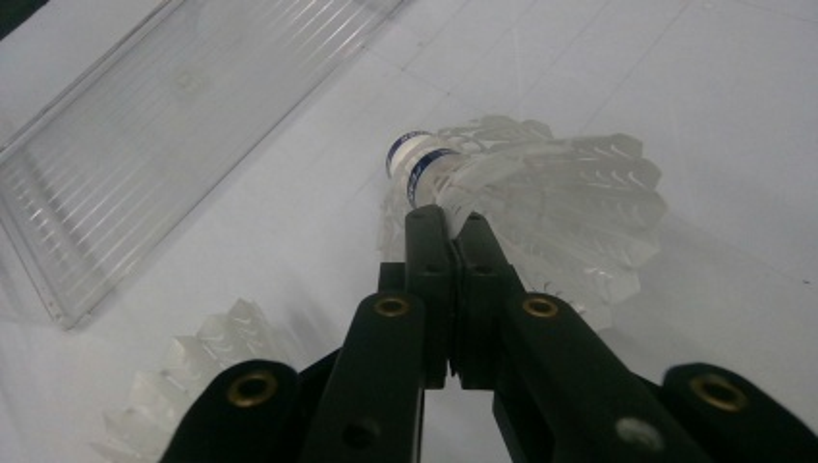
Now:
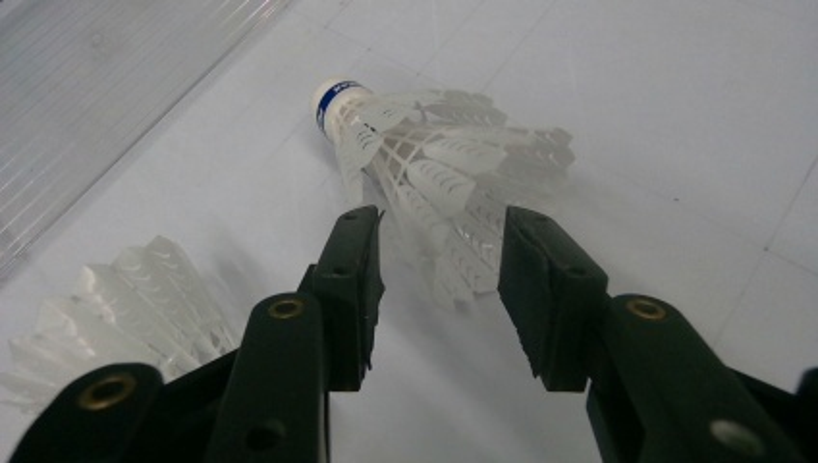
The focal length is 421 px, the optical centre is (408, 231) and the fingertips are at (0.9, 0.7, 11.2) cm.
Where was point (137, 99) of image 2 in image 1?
[220, 140]
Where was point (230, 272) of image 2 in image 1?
[302, 325]
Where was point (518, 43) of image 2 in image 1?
[612, 91]
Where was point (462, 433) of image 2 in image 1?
out of view
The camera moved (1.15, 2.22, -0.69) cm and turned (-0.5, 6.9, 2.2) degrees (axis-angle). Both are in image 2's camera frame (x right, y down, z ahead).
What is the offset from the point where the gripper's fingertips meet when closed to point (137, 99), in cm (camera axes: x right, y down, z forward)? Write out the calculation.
In image 1: (220, 140)
Lens distortion: small
Corrected for the turn = (220, 140) rotated by (0.5, -6.9, -2.2) degrees = (151, 139)
Shift in y = 139 - 99 = 40 px
Pixels from centre = 139 - 231 = -92 px
Depth = (focal length * move down - pixels from centre * move ahead) / shift = (421 * 2.22 - (-92) * (-0.69)) / 40 = (934.62 - 63.48) / 40 = 871.14 / 40 = 21.8 cm
Right of the camera: about -14.2 cm
Down from the camera: about -6.9 cm
From the fingertips = (right, down, depth) - fingertips = (-14.2, -6.9, 21.8) - (0.9, 0.7, 11.2) = (-15.1, -7.6, 10.6) cm
Between the fingers? no
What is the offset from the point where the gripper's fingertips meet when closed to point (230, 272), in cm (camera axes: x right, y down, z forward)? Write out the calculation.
In image 1: (302, 325)
Lens distortion: small
Corrected for the turn = (302, 325) rotated by (0.5, -6.9, -2.2) degrees = (250, 330)
Shift in y = 330 - 272 = 58 px
Pixels from centre = 330 - 231 = 99 px
Depth = (focal length * move down - pixels from centre * move ahead) / shift = (421 * 2.22 - 99 * (-0.69)) / 58 = (934.62 - (-68.31)) / 58 = 1002.93 / 58 = 17.3 cm
Right of the camera = (x - centre x) * depth / focal length = (230 - 408) * 17.3 / 421 = -7.3 cm
Down from the camera = (y - centre y) * depth / focal length = (272 - 231) * 17.3 / 421 = 1.7 cm
From the fingertips = (right, down, depth) - fingertips = (-7.3, 1.7, 17.3) - (0.9, 0.7, 11.2) = (-8.2, 1.0, 6.1) cm
Between the fingers? no
